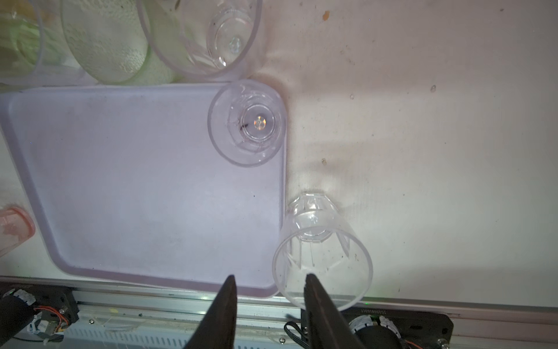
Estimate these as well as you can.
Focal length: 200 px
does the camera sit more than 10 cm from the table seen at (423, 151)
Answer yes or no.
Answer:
Yes.
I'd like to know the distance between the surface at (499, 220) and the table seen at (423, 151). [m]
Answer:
0.124 m.
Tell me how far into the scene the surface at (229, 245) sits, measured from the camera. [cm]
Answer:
28.1 cm.
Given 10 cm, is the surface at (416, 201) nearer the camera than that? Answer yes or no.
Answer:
No.
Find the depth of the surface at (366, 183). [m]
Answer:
0.234 m.
